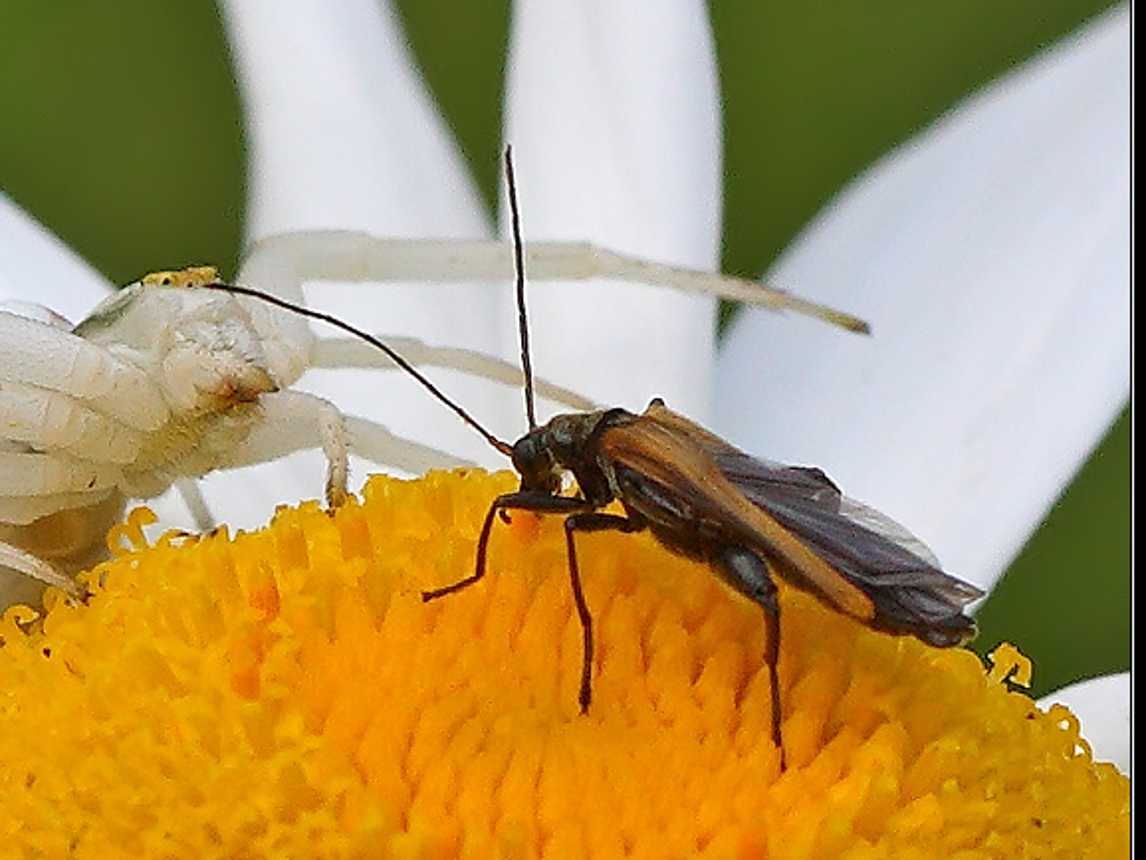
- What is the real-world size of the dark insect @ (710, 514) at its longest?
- around 1.0cm
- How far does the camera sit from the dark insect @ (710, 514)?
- 3.9cm from the camera.
